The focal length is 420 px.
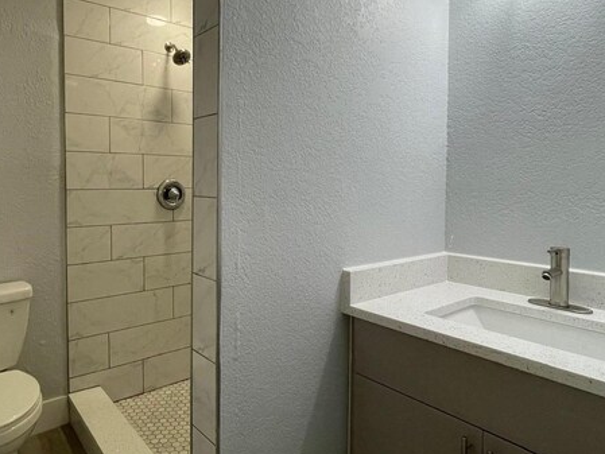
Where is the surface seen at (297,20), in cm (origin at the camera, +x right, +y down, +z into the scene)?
(-2, -59, 115)

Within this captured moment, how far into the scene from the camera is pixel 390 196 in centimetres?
150

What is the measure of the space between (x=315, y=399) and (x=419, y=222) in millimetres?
743

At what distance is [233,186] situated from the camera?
1.07 m

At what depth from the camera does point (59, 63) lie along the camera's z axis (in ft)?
6.26

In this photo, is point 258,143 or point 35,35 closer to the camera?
point 258,143

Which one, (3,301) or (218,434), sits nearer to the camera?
(218,434)

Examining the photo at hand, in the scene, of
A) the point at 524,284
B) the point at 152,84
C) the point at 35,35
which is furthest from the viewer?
the point at 152,84

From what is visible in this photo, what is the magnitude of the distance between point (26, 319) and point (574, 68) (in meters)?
2.36

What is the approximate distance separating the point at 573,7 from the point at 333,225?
1059 mm

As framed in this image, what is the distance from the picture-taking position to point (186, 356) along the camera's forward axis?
254 centimetres

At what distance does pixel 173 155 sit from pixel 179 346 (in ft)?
3.75

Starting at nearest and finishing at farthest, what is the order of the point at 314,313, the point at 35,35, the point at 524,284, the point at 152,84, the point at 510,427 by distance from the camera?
1. the point at 510,427
2. the point at 314,313
3. the point at 524,284
4. the point at 35,35
5. the point at 152,84

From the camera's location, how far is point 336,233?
133 cm

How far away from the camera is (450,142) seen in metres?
1.71

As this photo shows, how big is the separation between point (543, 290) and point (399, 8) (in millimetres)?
1092

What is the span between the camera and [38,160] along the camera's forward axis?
6.21 ft

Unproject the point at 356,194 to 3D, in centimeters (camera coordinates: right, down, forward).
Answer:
(17, -11, 138)

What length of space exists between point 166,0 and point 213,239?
1825mm

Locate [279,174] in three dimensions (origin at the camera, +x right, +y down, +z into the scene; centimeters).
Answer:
(-7, -15, 116)

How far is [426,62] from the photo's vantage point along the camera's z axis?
62.6 inches

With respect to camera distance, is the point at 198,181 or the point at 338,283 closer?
the point at 198,181

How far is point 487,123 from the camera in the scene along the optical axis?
1.60 metres
